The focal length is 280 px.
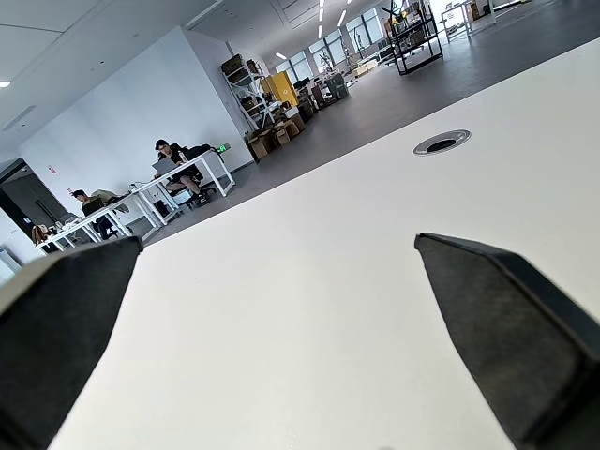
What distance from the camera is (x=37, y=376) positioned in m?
0.054

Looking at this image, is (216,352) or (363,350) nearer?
(363,350)

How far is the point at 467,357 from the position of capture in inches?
2.90

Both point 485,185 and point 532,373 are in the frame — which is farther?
point 485,185

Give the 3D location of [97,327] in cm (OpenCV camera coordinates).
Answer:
(-5.4, 2.4, 7.5)

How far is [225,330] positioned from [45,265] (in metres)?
0.194

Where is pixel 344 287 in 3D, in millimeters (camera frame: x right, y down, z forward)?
(33, 36, 211)

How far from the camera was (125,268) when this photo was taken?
89 mm

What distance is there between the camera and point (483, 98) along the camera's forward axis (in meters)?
0.434

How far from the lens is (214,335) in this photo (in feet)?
0.796

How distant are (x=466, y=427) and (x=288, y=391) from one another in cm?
9.1

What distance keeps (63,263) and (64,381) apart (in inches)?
1.01

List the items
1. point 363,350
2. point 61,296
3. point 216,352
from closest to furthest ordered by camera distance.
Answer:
1. point 61,296
2. point 363,350
3. point 216,352

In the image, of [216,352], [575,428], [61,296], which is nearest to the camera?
[575,428]

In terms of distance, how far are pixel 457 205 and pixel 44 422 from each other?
0.838 ft

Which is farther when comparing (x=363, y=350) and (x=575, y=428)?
(x=363, y=350)

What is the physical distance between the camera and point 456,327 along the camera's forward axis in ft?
0.255

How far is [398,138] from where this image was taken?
1.556ft

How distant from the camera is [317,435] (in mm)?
134

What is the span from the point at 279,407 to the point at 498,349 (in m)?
0.129

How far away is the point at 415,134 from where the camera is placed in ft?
1.483

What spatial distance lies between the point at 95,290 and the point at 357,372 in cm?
12.7

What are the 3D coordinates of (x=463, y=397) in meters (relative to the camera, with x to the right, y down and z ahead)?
(0.065, 0.063, 0.113)
